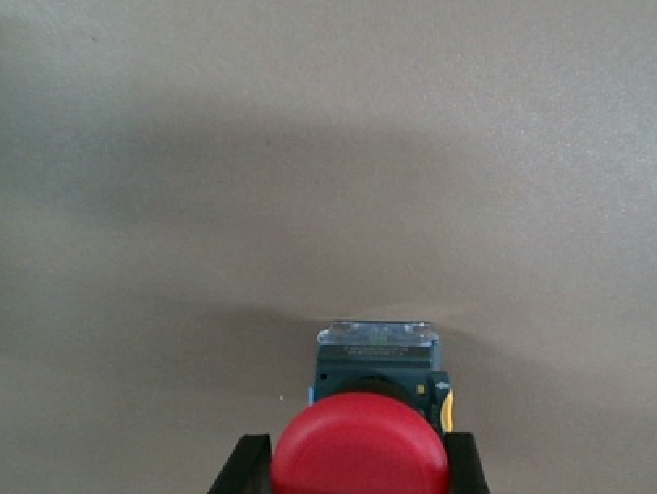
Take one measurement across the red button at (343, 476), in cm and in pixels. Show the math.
Physical size ≈ 3.7 cm
Edge pixels: (272, 476), (447, 476)
Size in the image = 447 - 272 = 175 px
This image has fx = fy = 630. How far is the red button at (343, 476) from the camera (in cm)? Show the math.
Depth = focal length · physical size / size in the image = 630 · 3.7 / 175 = 13.3 cm
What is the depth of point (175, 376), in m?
0.209
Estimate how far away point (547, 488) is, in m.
0.211
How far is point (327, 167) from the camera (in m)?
0.198
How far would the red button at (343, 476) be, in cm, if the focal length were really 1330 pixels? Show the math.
Depth = focal length · physical size / size in the image = 1330 · 3.7 / 175 = 28.1 cm
